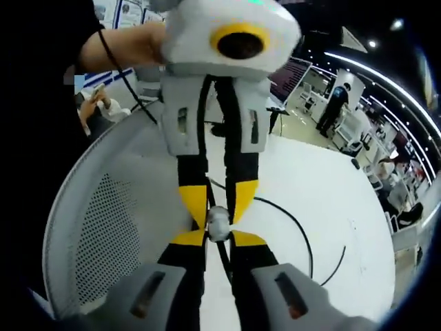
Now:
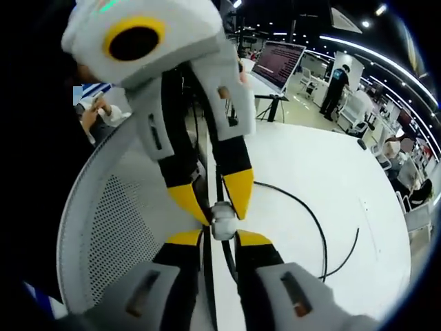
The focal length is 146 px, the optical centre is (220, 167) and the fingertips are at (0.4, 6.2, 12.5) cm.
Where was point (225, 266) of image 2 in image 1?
[220, 266]
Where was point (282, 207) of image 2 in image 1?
[271, 219]
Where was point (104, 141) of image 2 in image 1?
[104, 133]
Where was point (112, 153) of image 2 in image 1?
[111, 148]
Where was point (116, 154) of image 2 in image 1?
[114, 150]
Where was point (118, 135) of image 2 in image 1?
[120, 129]
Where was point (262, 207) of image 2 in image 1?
[252, 218]
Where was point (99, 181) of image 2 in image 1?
[93, 177]
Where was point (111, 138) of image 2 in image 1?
[112, 132]
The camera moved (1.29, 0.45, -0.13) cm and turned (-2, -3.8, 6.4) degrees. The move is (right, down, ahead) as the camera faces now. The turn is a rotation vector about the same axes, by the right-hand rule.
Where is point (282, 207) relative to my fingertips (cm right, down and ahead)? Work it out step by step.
Match in image 1: (271, 219)
Lens distortion: small
Corrected for the turn = (271, 219) rotated by (2, 3.8, -6.4) degrees = (287, 208)
Shift in x = 287 − 282 = 5 px, too small to triangulate
Estimated depth ≈ 33.9 cm
Right of the camera ≈ 15.7 cm
Down from the camera ≈ 10.4 cm
Offset = (right, down, depth) − fingertips = (15.7, 10.4, 33.9) − (0.4, 6.2, 12.5) = (15.3, 4.2, 21.4) cm
Between the fingers? no
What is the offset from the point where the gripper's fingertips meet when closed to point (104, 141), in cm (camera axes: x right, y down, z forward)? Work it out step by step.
Match in image 1: (104, 133)
Lens distortion: too large to triangulate
Estimated depth ≈ 14.1 cm
Right of the camera ≈ -14.9 cm
Down from the camera ≈ -3.3 cm
Offset = (right, down, depth) − fingertips = (-14.9, -3.3, 14.1) − (0.4, 6.2, 12.5) = (-15.3, -9.5, 1.6) cm
Between the fingers? no
